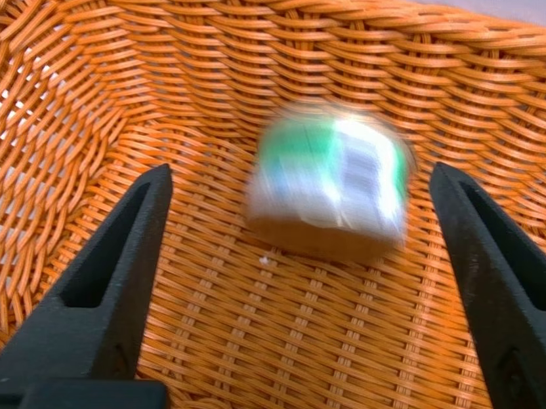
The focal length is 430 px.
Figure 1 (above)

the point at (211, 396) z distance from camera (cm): 18.1
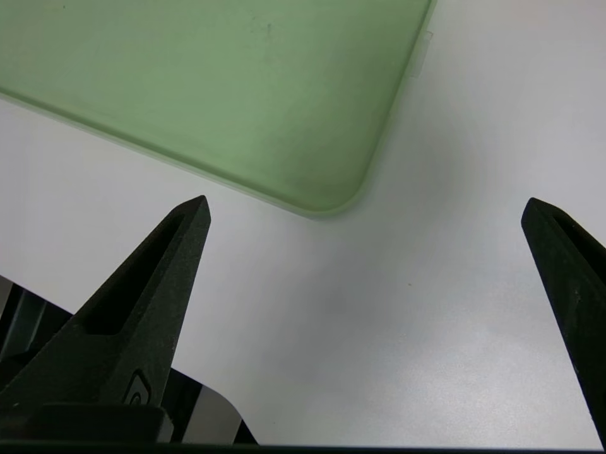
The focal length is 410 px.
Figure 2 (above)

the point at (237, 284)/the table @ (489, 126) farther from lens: point at (237, 284)
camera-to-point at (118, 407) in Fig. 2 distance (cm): 5.9
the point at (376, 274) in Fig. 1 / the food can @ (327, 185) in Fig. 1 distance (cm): 6.6
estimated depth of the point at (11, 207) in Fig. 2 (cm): 35.6
